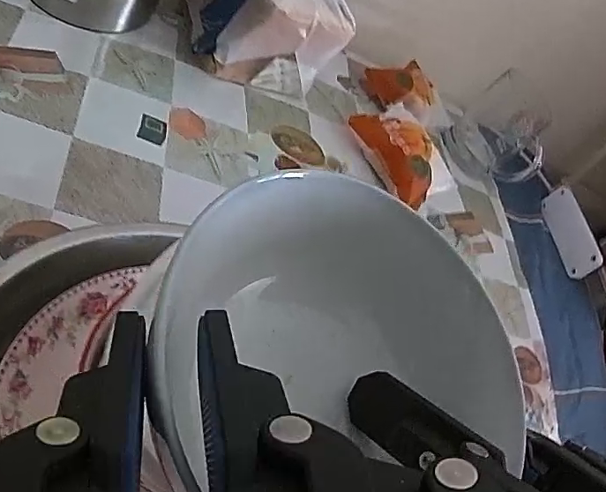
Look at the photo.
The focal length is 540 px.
Estimate the distance from the camera to the point at x=52, y=302. Answer in m. Roughly is fine. Leave out the unit.
0.21

Depth estimate for the point at x=453, y=164, please. Answer in m. Roughly is fine. Leave out the unit.
0.61

camera to the point at x=350, y=361 distance pls
Answer in m. Roughly is fine. Leave out the unit.
0.17

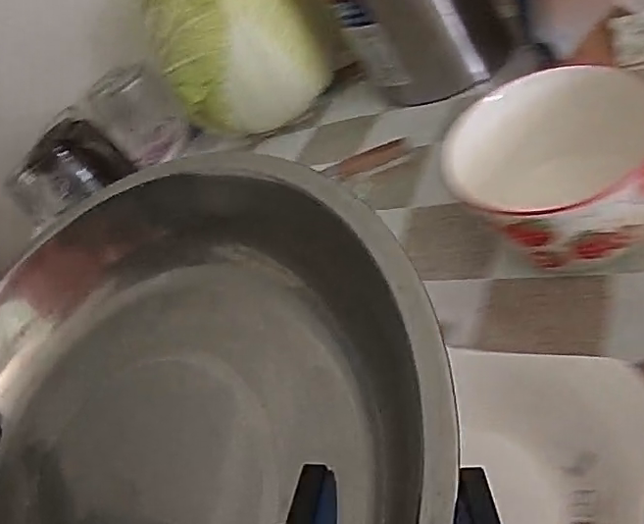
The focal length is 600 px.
Estimate the distance from the camera to the point at x=508, y=464. Answer in m. Roughly is fine. Leave out the unit.
0.23

Depth estimate for the point at x=379, y=32, please. Answer in m. Roughly is fine. Leave out the unit.
0.43

camera to the point at x=13, y=218 distance pls
Answer in m. Roughly is fine. Leave out the unit.
1.25

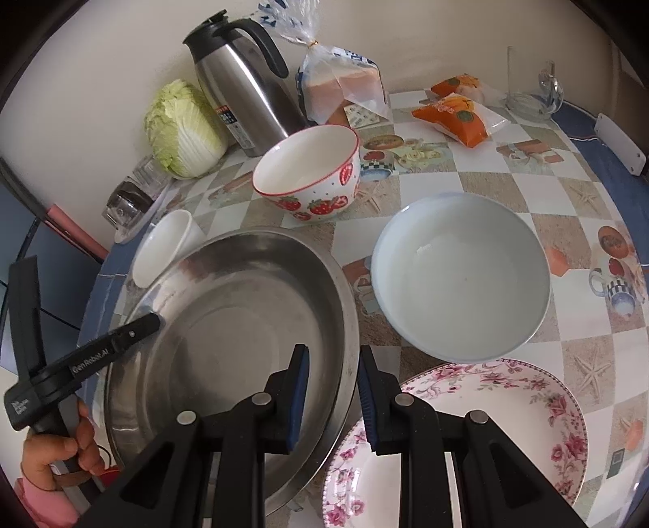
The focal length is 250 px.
Estimate the distance from the camera to the point at x=490, y=405. Answer in m. Roughly is fine. Leave out the unit.
0.13

Depth estimate for the point at x=493, y=278, please. Answer in m. Roughly is fine. Leave out the unit.
0.15

camera to the point at x=525, y=190 distance pls
Answer in m. Roughly is fine. Leave out the unit.
0.19

